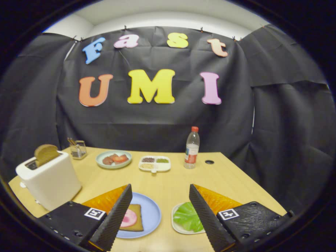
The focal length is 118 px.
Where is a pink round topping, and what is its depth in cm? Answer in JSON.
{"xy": [128, 218], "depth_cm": 19.5}
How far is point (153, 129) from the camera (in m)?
0.865
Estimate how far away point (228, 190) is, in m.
0.348
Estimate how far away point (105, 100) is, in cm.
81.1
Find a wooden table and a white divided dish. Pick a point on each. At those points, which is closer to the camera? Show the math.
Wooden table: pixel (180, 182), depth ~ 42.6 cm
White divided dish: pixel (155, 163), depth ~ 55.7 cm
Compare the depths: 42.6 < 55.7
Closer: wooden table
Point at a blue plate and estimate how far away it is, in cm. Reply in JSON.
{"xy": [152, 212], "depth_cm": 24.4}
